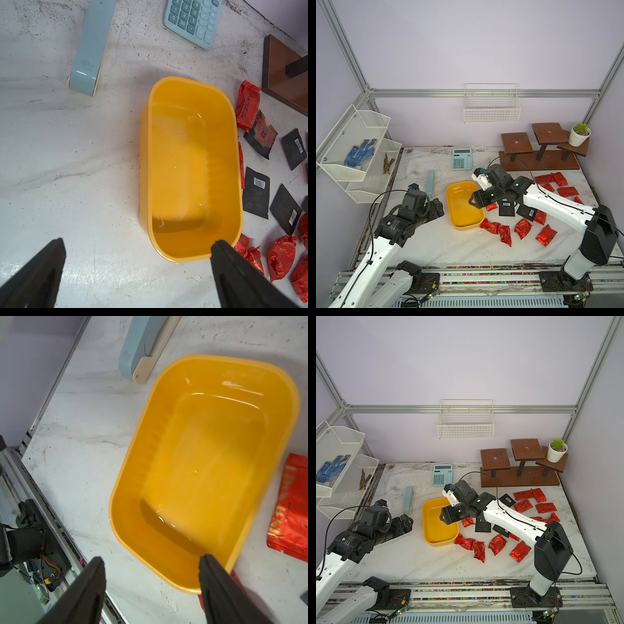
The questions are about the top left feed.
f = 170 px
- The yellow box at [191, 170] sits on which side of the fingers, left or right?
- Going by the photo, right.
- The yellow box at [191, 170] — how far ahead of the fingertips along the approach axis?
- 21.2 centimetres more.
